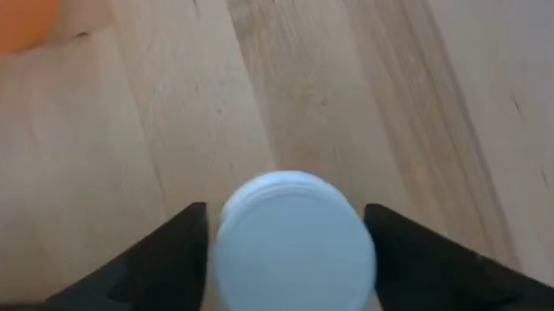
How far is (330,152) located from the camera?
0.173 meters

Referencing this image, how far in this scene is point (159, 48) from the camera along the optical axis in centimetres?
16.7

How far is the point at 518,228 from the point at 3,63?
0.228 meters

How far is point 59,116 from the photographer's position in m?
0.164

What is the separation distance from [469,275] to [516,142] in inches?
5.21

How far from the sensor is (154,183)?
167mm

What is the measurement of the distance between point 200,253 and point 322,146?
9.0 centimetres

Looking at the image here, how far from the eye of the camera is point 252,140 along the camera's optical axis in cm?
17.0

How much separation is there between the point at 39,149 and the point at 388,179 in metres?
0.146

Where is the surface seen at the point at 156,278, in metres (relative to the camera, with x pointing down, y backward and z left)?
(0.020, -0.065, 0.019)

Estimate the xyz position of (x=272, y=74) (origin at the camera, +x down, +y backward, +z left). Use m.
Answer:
(-0.034, -0.172, 0.002)

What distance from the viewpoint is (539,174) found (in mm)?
179

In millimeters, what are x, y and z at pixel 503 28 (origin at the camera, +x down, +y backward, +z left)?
(-54, -179, -96)

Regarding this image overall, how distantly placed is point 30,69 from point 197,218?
120 mm

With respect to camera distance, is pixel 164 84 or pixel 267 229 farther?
pixel 164 84

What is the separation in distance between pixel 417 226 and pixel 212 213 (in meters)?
0.094

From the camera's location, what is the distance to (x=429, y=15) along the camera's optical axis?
0.580 feet

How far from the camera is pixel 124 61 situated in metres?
0.165

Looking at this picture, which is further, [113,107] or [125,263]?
[113,107]

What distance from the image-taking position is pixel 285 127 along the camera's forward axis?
0.172 meters

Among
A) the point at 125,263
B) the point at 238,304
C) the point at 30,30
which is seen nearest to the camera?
the point at 125,263

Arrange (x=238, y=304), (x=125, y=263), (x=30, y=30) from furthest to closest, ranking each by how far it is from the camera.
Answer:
(x=30, y=30)
(x=238, y=304)
(x=125, y=263)

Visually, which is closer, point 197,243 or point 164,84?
point 197,243
